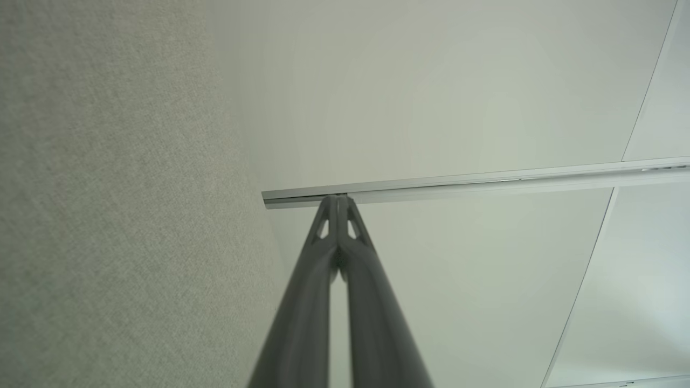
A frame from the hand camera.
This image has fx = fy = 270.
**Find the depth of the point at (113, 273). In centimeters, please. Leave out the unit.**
15.9

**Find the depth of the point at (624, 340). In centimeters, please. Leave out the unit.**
86.7

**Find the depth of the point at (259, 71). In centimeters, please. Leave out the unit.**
62.6

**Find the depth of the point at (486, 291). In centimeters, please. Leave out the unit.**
84.4

